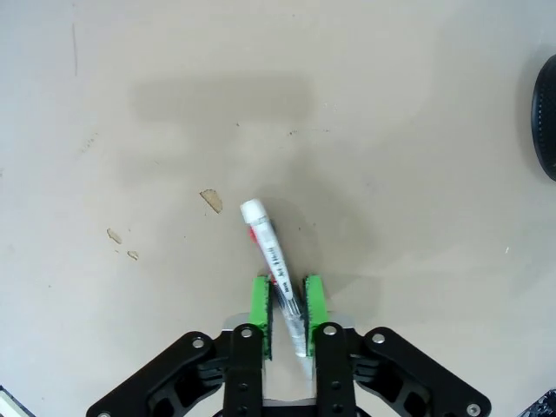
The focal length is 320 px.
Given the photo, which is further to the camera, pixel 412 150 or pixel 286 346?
pixel 286 346

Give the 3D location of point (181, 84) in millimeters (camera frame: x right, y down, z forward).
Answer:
(-42, -56, 125)

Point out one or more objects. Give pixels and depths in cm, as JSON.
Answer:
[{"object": "bench", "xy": [391, 130], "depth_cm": 13.2}, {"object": "white pen", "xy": [271, 256], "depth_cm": 14.4}]

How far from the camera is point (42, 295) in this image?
0.543 ft

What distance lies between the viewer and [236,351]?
94 mm

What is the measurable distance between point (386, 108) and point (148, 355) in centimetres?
19.8

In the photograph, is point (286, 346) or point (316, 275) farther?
point (286, 346)

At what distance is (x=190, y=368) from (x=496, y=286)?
0.181 meters

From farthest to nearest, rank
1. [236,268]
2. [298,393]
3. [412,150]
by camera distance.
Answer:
1. [298,393]
2. [236,268]
3. [412,150]

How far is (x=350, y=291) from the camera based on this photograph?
16.0cm

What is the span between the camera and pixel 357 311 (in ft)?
0.540

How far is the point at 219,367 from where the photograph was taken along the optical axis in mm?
97

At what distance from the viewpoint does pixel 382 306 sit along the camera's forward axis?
0.537 feet

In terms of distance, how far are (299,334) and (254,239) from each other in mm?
61

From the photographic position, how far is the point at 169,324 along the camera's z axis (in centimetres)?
16.9

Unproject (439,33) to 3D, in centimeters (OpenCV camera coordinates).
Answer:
(7.4, -8.2, 11.5)

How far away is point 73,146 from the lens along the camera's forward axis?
0.436ft

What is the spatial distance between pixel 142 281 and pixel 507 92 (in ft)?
0.719
